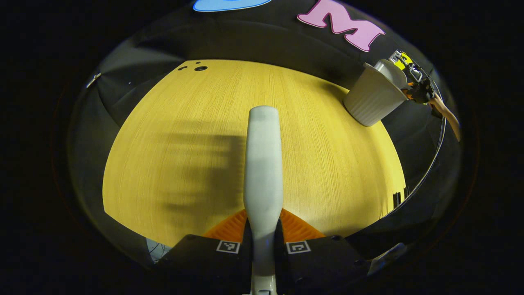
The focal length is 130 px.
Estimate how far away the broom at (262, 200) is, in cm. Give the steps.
Real size ≈ 3.4 cm
Opposite edges: (243, 200), (283, 200)
Apparent size = 283 − 243 = 40 px
Distance from the camera = focal length × real size ÷ apparent size = 130 × 3.4 ÷ 40 = 11.1 cm
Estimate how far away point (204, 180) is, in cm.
20.8
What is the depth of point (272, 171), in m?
0.113
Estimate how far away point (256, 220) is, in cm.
9.8
